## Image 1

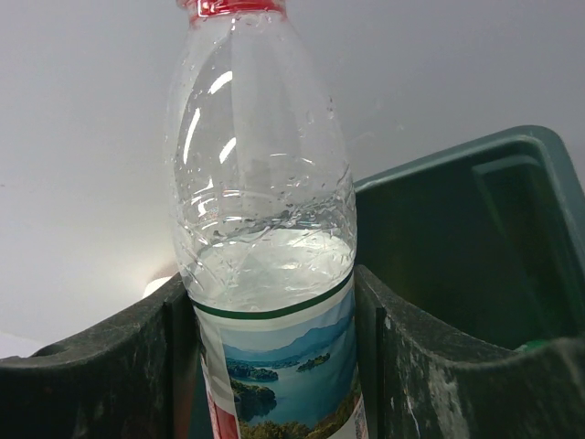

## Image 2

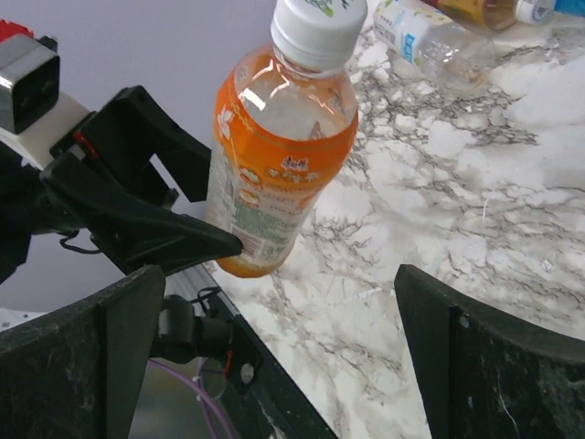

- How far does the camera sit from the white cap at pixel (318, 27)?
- 131 millimeters
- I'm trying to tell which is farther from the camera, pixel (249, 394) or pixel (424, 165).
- Pixel (249, 394)
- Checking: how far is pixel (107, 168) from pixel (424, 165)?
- 343 millimeters
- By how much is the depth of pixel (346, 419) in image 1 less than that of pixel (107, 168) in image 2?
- 151 millimeters
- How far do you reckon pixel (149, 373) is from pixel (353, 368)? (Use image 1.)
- 62 millimeters
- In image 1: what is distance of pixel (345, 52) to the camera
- 336 millimeters
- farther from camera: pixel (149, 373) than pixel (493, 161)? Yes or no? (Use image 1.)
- No
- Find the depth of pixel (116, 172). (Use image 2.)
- 276 millimeters
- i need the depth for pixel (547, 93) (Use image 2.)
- 378 millimeters
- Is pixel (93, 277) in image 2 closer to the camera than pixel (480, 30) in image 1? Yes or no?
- No
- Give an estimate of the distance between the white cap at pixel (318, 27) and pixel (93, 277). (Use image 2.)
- 808 millimeters
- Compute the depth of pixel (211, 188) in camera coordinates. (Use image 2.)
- 241 millimeters
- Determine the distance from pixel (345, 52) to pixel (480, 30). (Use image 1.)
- 108 millimeters
